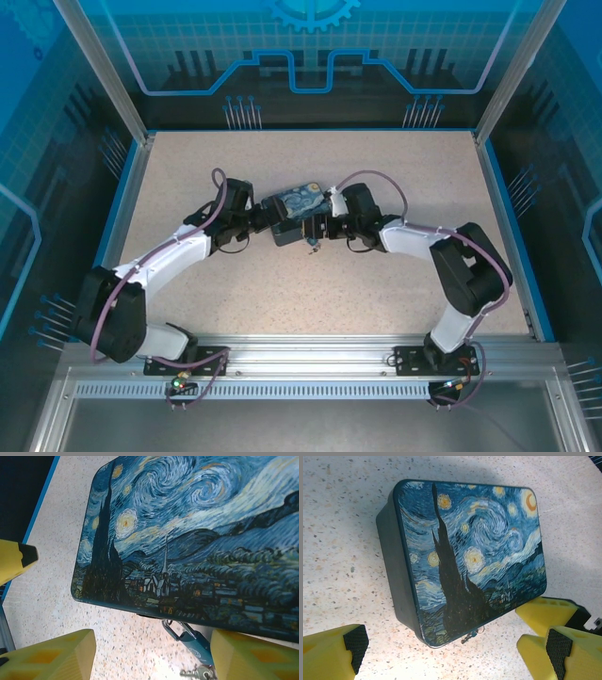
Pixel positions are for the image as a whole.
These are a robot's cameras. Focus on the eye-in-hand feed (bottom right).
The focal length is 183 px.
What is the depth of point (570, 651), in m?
0.074
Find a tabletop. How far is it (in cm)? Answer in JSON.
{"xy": [345, 526], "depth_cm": 17.2}
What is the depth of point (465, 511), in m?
0.158
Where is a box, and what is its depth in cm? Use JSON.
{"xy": [476, 554], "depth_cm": 16.4}
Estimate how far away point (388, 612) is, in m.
0.192
